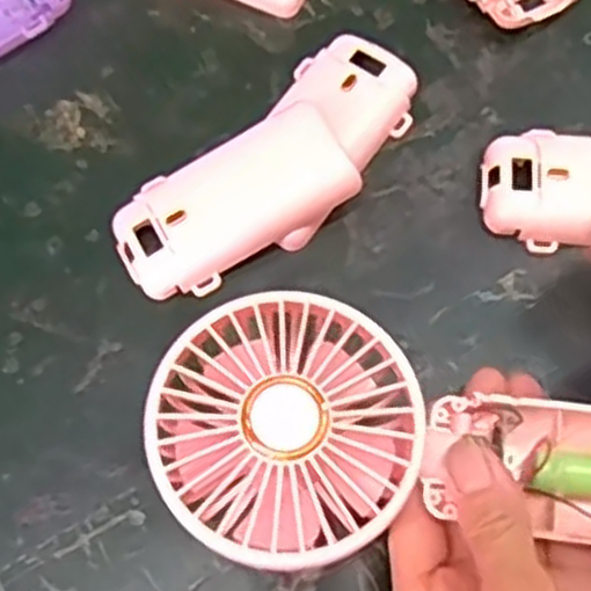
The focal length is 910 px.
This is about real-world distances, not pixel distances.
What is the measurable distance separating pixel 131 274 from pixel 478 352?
13.6 centimetres

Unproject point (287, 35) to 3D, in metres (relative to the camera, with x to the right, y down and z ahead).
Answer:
(-0.003, -0.112, 0.395)

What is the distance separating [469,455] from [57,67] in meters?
0.240

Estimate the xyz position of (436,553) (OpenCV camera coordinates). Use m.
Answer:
(0.046, 0.084, 0.296)

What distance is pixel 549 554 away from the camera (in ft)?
0.986

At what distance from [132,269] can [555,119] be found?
18.2 centimetres

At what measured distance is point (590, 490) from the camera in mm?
298

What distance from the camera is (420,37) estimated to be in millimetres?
395

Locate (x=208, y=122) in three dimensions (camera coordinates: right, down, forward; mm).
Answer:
(-37, -73, 382)

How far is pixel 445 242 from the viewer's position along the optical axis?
361 mm

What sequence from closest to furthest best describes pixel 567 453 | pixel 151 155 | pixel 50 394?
pixel 567 453, pixel 50 394, pixel 151 155

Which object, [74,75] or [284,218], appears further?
[74,75]

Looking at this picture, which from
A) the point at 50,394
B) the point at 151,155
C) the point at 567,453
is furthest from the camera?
the point at 151,155

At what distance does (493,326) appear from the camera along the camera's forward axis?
0.349m

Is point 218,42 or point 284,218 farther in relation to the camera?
point 218,42

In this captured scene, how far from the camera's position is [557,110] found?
37.9cm

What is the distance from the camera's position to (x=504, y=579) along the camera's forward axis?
0.855 feet

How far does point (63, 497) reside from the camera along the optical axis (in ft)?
1.065

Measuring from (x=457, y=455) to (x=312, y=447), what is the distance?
0.155 ft

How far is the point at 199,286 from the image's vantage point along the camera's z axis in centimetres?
34.9

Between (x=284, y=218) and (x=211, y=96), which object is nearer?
(x=284, y=218)

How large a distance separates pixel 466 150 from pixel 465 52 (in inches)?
1.87

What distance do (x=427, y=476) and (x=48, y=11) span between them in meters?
0.248
